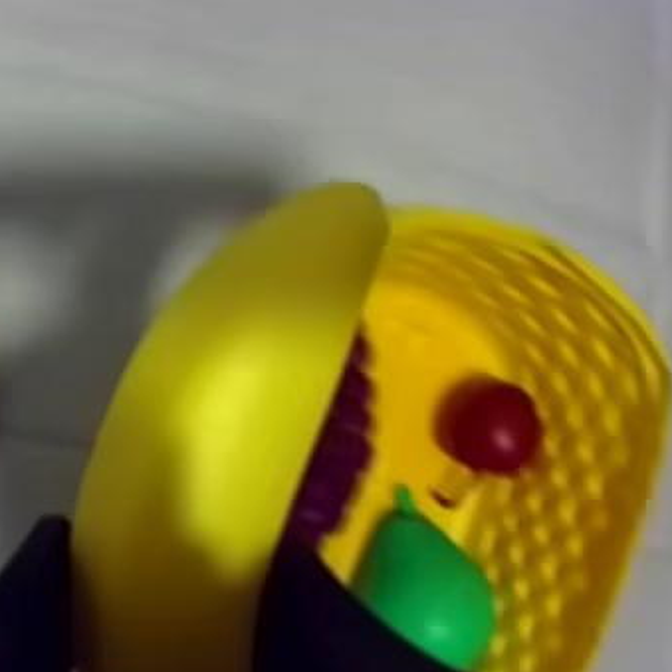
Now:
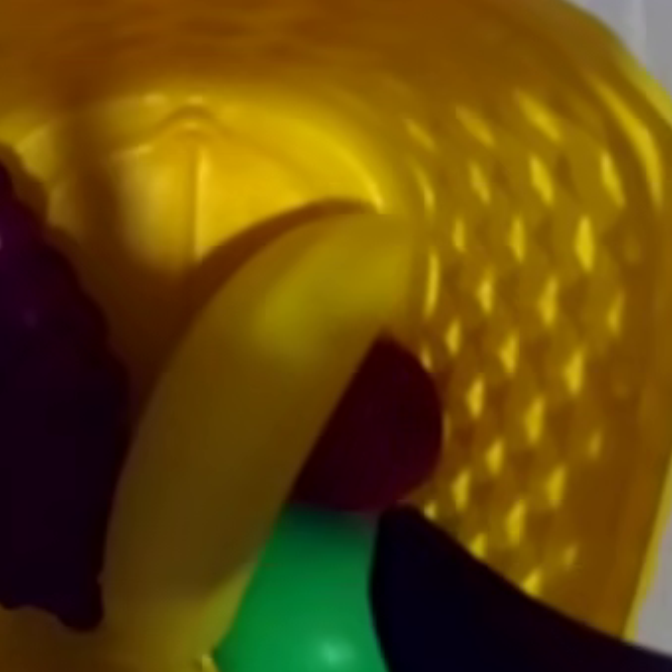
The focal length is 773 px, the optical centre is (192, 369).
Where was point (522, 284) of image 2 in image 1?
[573, 441]
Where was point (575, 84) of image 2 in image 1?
[625, 337]
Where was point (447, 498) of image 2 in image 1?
[508, 561]
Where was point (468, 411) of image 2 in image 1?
[530, 509]
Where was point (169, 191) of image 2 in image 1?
[394, 352]
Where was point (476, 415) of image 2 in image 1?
[535, 511]
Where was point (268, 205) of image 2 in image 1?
[442, 373]
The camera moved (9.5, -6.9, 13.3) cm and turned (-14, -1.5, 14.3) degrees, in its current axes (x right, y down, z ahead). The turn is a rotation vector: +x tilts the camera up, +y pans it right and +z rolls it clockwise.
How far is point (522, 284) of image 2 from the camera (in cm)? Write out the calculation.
In image 1: (573, 441)
Lens distortion: too large to triangulate
Estimated depth: about 17.8 cm
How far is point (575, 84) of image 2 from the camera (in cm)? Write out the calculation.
In image 1: (625, 337)
Lens distortion: too large to triangulate
Estimated depth: about 12.7 cm
